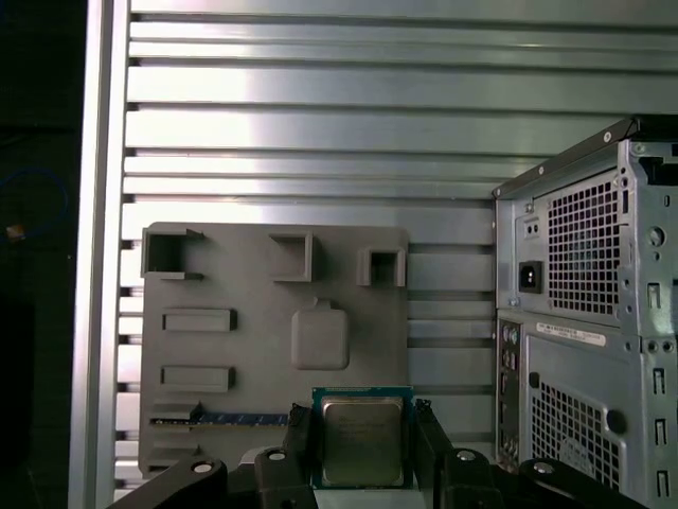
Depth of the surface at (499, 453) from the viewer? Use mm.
About 338 mm
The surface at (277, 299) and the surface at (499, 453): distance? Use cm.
About 22.0 cm
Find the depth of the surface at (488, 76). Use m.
About 0.367 m
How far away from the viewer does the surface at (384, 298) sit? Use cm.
About 35.0 cm
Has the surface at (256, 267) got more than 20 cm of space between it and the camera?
Yep
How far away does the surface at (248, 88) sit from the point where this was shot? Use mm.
About 363 mm
